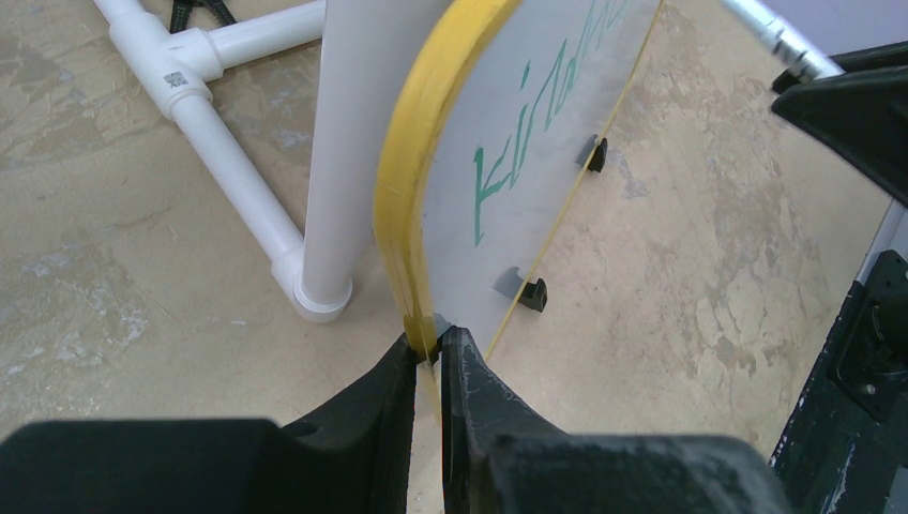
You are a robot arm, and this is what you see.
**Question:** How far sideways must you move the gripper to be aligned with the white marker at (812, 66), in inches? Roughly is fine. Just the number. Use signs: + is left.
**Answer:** -6

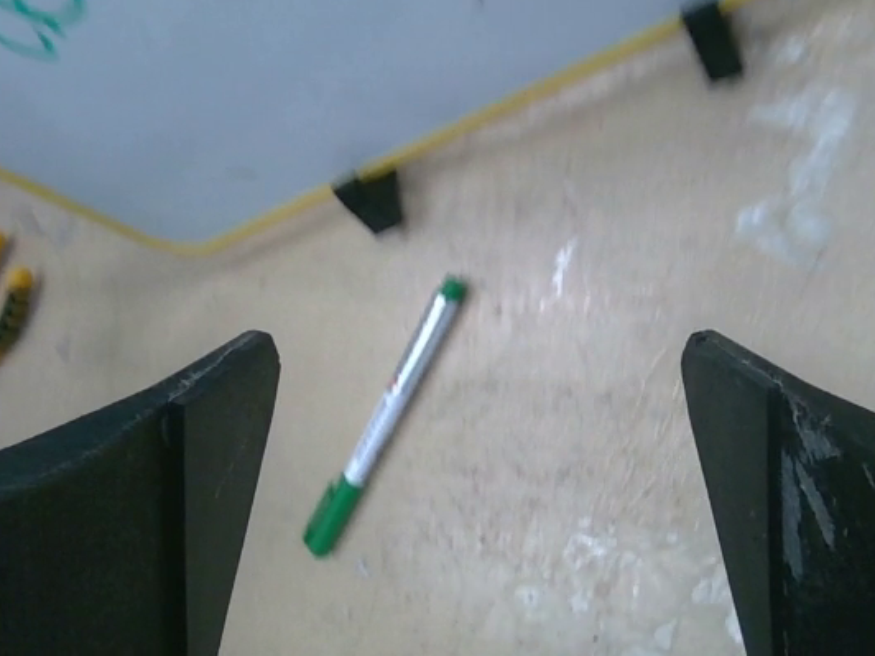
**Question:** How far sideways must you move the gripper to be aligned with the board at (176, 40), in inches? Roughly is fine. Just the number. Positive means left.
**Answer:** +4

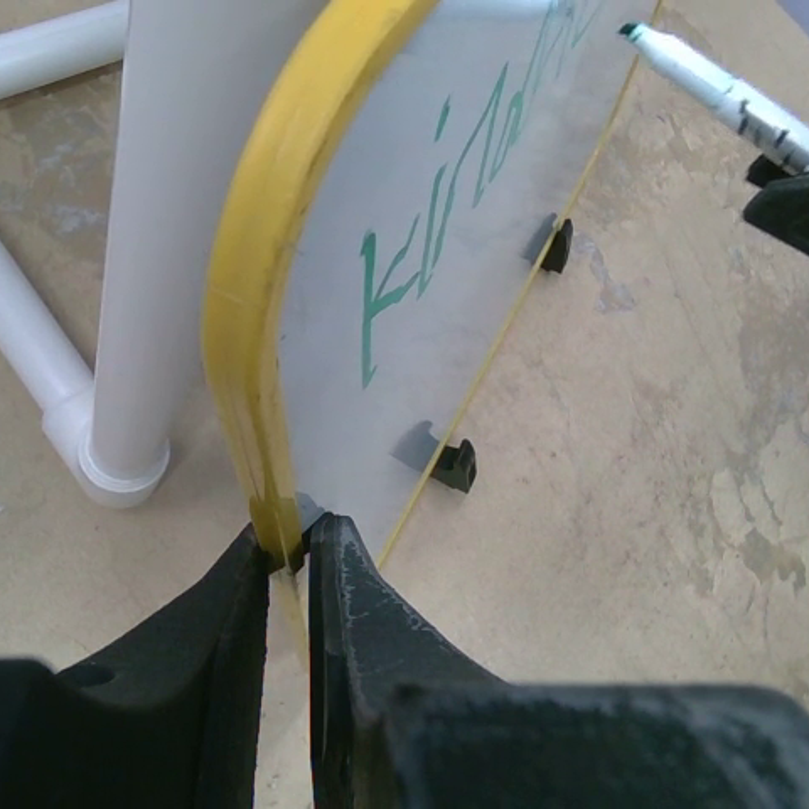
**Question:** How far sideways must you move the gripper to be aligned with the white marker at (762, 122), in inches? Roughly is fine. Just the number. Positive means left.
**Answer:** -5

